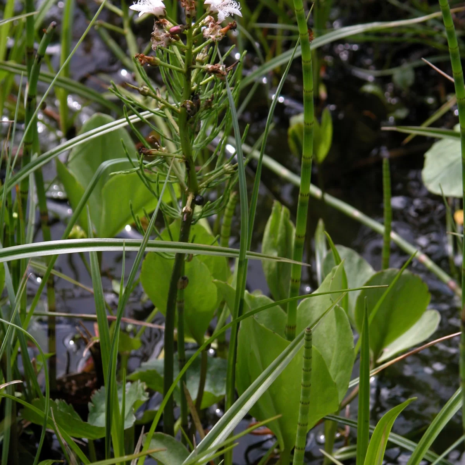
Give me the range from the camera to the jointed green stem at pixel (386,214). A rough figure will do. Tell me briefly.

Along the camera's viewing axis, the jointed green stem at pixel (386,214) is 55 cm out.

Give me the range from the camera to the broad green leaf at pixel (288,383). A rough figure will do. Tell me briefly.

Along the camera's viewing axis, the broad green leaf at pixel (288,383) is 43 cm out.

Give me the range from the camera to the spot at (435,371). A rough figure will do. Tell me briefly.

Along the camera's viewing axis, the spot at (435,371) is 62 cm out.

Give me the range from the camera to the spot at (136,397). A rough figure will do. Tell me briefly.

Along the camera's viewing axis, the spot at (136,397) is 47 cm out.

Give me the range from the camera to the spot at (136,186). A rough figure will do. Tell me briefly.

Along the camera's viewing axis, the spot at (136,186) is 56 cm out.

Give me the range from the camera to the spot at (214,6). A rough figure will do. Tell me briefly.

Along the camera's viewing axis, the spot at (214,6) is 40 cm out.

